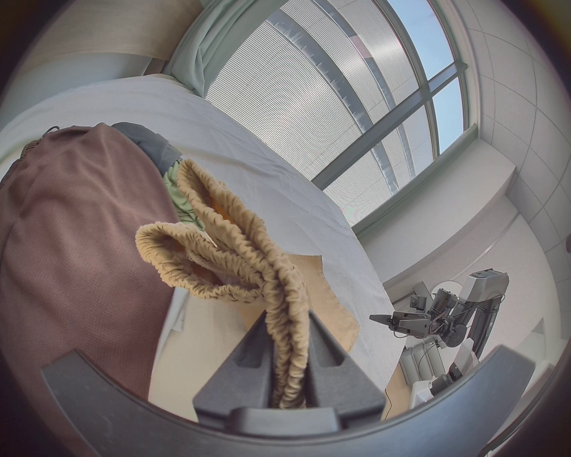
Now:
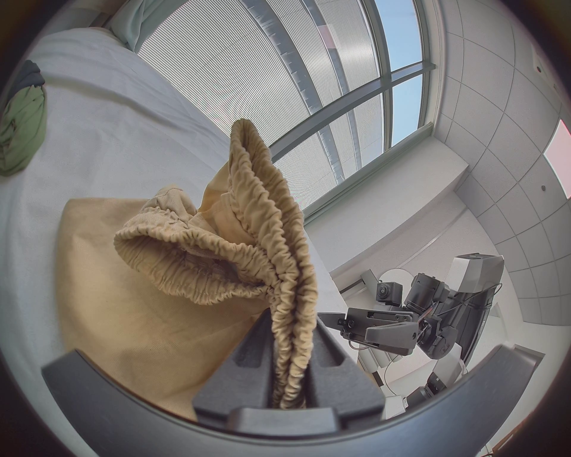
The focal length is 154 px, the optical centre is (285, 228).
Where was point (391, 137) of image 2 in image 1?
[438, 146]
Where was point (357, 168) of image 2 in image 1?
[410, 178]
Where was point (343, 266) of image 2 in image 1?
[396, 276]
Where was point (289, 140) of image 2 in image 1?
[345, 159]
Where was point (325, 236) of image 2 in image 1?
[380, 246]
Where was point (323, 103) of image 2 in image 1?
[373, 121]
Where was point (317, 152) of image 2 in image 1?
[370, 167]
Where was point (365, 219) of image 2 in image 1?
[419, 230]
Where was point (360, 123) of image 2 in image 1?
[409, 135]
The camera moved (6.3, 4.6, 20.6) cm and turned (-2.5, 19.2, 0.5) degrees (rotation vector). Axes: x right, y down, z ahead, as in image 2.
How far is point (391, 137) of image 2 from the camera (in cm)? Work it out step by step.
Same point in image 1: (438, 146)
Lens distortion: too large to triangulate
Depth by eye ≈ 172.9 cm
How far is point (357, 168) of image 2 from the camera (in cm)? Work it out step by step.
Same point in image 1: (410, 178)
Lens distortion: too large to triangulate
Depth by eye ≈ 193.5 cm
